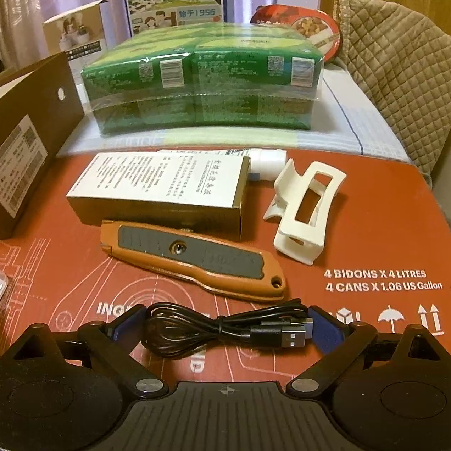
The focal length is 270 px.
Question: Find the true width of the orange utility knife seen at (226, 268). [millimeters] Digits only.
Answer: 31

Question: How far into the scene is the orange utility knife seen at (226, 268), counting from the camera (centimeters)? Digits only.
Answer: 16.2

